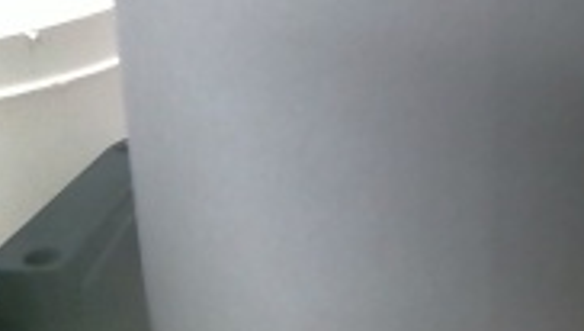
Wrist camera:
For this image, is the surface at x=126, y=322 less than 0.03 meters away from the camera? nope
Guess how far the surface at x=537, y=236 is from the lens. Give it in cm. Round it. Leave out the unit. 5
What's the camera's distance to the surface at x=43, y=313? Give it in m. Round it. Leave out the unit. 0.07
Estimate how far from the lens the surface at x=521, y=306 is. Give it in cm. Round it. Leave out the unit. 5
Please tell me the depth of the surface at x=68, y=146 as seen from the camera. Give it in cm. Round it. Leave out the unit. 15
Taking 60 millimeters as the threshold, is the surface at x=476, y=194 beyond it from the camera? nope
